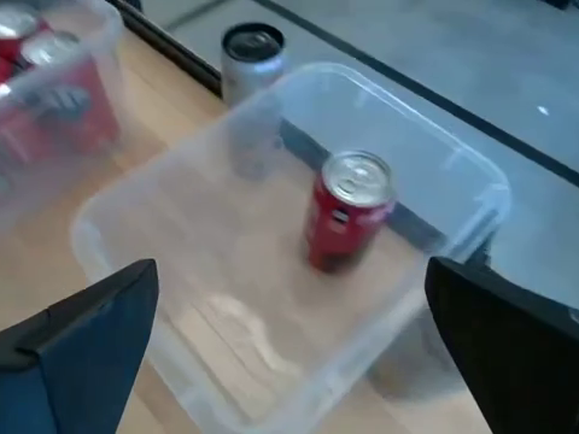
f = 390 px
If the image were flipped horizontally, which would be further left, the grey can at (252, 40) or the red soda can at (354, 198)?
[A] the grey can [B] the red soda can
Answer:
[B]
Taking error as where the robot ended minus where it should be, in image x increasing rightward: if it should be at the red soda can at (354, 198) but ended at the grey can at (252, 40), is the error negative or positive?
[A] negative [B] positive
Answer:
[A]
